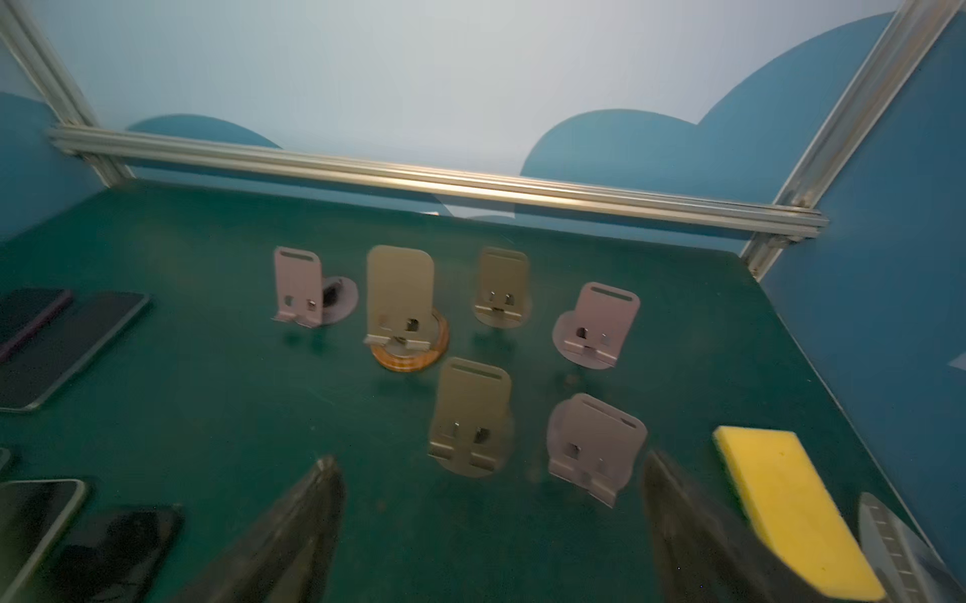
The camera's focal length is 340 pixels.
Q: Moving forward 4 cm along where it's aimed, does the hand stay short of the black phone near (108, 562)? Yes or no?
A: Yes.
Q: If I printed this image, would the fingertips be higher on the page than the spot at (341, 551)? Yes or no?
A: Yes.
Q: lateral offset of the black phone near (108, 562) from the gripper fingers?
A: 274 mm left.
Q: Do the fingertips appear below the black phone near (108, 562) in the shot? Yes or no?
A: No.
